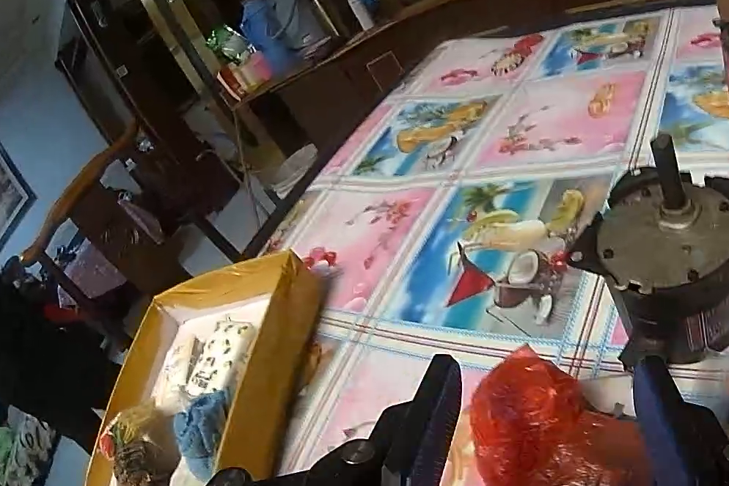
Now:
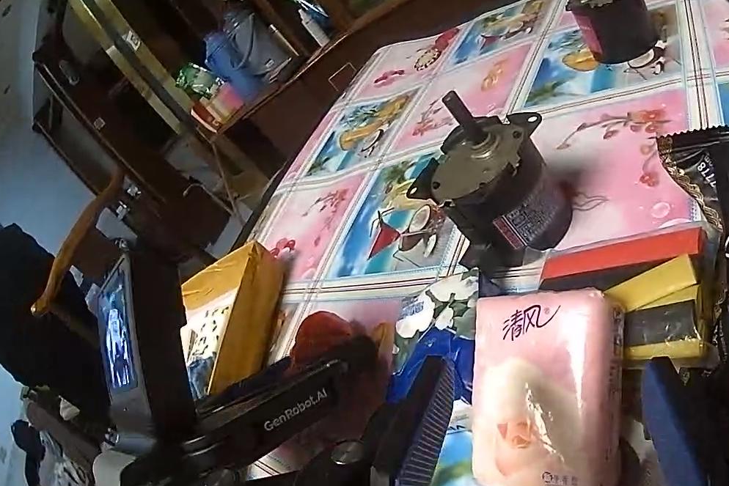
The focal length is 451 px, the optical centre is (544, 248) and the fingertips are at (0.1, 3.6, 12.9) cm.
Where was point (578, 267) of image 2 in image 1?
out of view
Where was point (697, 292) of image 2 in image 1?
out of view
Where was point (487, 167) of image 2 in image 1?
[687, 245]
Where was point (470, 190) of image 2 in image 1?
[677, 278]
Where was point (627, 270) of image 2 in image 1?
out of view
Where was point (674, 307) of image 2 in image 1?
out of view
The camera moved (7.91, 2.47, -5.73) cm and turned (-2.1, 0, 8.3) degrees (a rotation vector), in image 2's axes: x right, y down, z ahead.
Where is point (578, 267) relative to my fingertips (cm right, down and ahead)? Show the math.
Match in image 1: out of view, so can't triangulate
Depth ≈ 19.9 cm
Right of the camera = (x − centre x) × depth / focal length = (578 − 544) × 19.9 / 451 = 1.5 cm
Down from the camera = (y − centre y) × depth / focal length = (267 − 248) × 19.9 / 451 = 0.8 cm
Offset = (right, down, depth) − fingertips = (1.5, 0.8, 19.9) − (0.1, 3.6, 12.9) = (1.4, -2.8, 7.0) cm
Would closing now pinch that exact spot? no
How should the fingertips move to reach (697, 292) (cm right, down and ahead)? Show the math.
Match in image 1: out of view, so can't triangulate
Depth ≈ 15.2 cm
Right of the camera ≈ 5.4 cm
Down from the camera ≈ 1.5 cm
Offset = (right, down, depth) − fingertips = (5.4, 1.5, 15.2) − (0.1, 3.6, 12.9) = (5.3, -2.1, 2.3) cm
Would closing now pinch that exact spot? no
